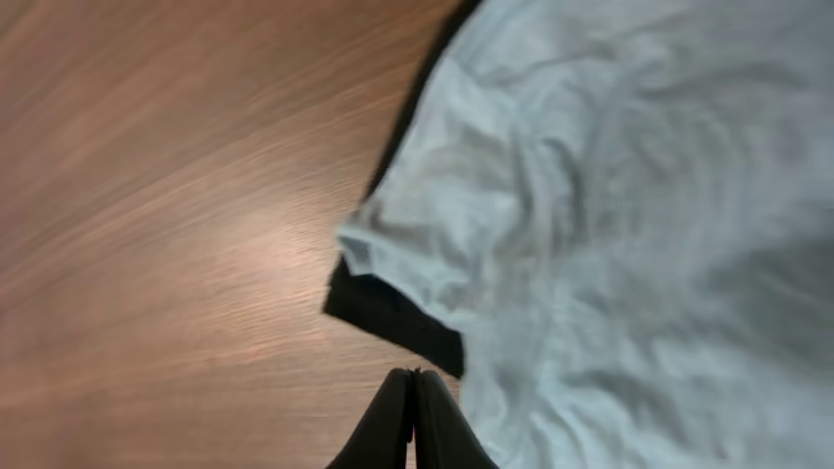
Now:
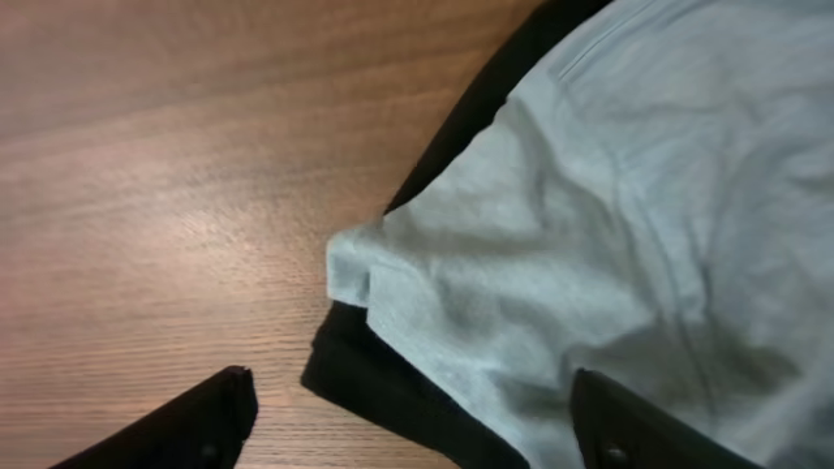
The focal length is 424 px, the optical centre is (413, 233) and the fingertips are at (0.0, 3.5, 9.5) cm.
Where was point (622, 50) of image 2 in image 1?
[504, 29]
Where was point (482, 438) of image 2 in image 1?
[432, 332]
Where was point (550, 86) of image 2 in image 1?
[456, 68]
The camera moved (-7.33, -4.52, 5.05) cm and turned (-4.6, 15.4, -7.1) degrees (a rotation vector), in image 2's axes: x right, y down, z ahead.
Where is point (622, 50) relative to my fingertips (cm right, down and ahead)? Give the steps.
Match in image 1: (504, 29)
Lens distortion: small
Without the rotation = (504, 29) rotated by (4.6, -15.4, 7.1) degrees = (417, -2)
Shift in x = 417 - 622 = -205 px
Pixels from centre = 417 - 413 = 4 px
Depth = (focal length × move right - pixels from centre × move ahead) / shift = (424 × (-7.33) - 4 × 5.05) / (-205) = (-3107.92 - 20.2) / (-205) = -3128.12 / (-205) = 15.3 cm
Right of the camera = (x - centre x) × depth / focal length = (622 - 413) × 15.3 / 424 = 7.5 cm
Down from the camera = (y - centre y) × depth / focal length = (50 - 233) × 15.3 / 424 = -6.6 cm
Offset = (right, down, depth) - fingertips = (7.5, -6.6, 15.3) - (0.0, 3.5, 9.5) = (7.5, -10.1, 5.8) cm
Is that point where the fingertips would close? no
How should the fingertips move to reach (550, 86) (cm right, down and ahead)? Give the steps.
Match in image 1: (456, 68)
Lens distortion: small
Without the rotation = (456, 68) rotated by (4.6, -15.4, 7.1) degrees = (364, 27)
Shift in x = 364 - 550 = -186 px
Pixels from centre = 364 - 413 = -49 px
Depth = (focal length × move right - pixels from centre × move ahead) / shift = (424 × (-7.33) - (-49) × 5.05) / (-186) = (-3107.92 - (-247.45)) / (-186) = -2860.47 / (-186) = 15.4 cm
Right of the camera = (x - centre x) × depth / focal length = (550 - 413) × 15.4 / 424 = 5.0 cm
Down from the camera = (y - centre y) × depth / focal length = (86 - 233) × 15.4 / 424 = -5.3 cm
Offset = (right, down, depth) - fingertips = (5.0, -5.3, 15.4) - (0.0, 3.5, 9.5) = (5.0, -8.8, 5.9) cm
Is that point where the fingertips would close? no
